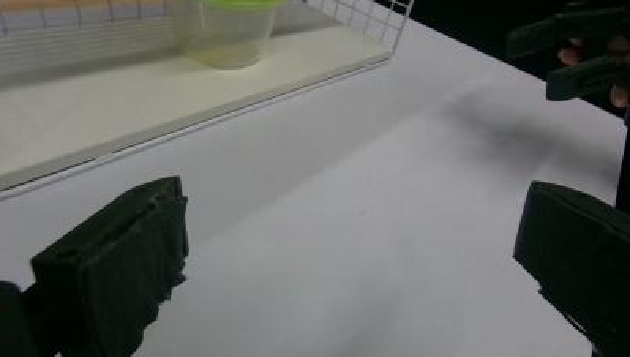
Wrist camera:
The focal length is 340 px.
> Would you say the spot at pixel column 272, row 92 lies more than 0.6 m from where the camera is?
No
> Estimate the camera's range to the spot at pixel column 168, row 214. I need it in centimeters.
Approximately 7.8 cm.
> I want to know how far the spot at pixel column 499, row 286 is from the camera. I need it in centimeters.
I'd estimate 20.2 cm.
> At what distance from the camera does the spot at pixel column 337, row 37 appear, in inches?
Roughly 16.0 in from the viewpoint.
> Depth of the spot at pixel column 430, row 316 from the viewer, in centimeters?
I'd say 17.9 cm.
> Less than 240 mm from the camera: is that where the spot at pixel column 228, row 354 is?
Yes
